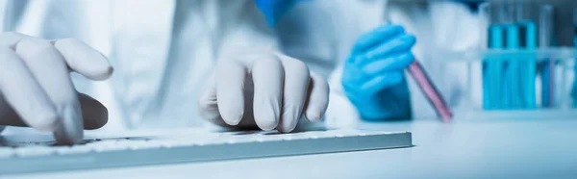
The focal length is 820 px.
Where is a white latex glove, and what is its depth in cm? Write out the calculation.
Position in the image: (263, 92)
Edge pixels: (201, 95), (328, 91)
Span in the image = sqrt((328 - 201)^2 + (95 - 91)^2) = 127 px
Physical span: about 11.1 cm
Depth = focal length * physical span / span in the image = 820 * 11.1 / 127 = 71.7 cm
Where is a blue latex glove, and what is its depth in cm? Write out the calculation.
Position in the image: (380, 73)
Edge pixels: (374, 119), (386, 24)
Span in the image = sqrt((386 - 374)^2 + (119 - 24)^2) = 96 px
Physical span: about 11.7 cm
Depth = focal length * physical span / span in the image = 820 * 11.7 / 96 = 99.9 cm
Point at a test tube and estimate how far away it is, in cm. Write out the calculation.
Position in the image: (546, 62)
Edge pixels: (545, 5), (548, 107)
Span in the image = sqrt((548 - 545)^2 + (107 - 5)^2) = 102 px
Physical span: about 12.9 cm
Depth = focal length * physical span / span in the image = 820 * 12.9 / 102 = 103.7 cm
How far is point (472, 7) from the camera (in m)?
1.205
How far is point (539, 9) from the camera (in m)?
1.059
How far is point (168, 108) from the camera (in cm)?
99.8
